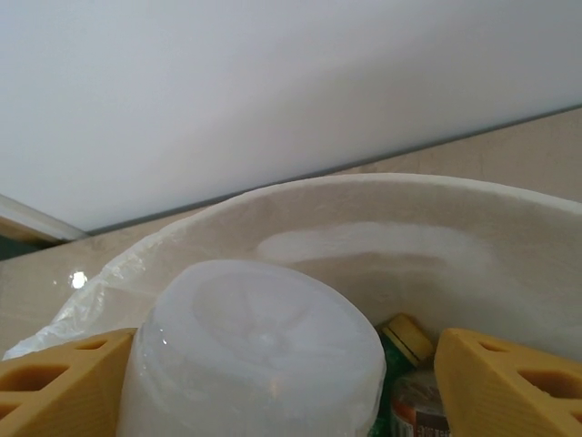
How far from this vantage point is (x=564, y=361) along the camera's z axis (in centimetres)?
7.2

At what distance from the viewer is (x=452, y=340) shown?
0.085 meters

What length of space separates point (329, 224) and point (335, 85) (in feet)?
0.890

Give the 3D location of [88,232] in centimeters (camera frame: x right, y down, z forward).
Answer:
(-35.6, 2.9, 63.2)

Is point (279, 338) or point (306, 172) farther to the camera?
point (306, 172)

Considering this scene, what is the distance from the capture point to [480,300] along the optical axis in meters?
0.137

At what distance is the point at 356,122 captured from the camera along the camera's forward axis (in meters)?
0.407

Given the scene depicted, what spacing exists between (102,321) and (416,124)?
38.2 cm

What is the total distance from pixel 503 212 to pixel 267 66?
0.292 meters

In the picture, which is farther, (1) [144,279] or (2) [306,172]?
(2) [306,172]

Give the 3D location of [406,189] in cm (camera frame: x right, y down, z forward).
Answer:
(3.3, -0.8, 10.2)

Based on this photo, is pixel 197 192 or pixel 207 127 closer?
pixel 207 127

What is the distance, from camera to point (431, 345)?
0.220 metres

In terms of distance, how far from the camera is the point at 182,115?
39.0cm

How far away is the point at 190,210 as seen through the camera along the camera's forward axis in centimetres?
55.4

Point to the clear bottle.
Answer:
(259, 346)

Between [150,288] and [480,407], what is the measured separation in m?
0.107

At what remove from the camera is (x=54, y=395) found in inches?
2.41
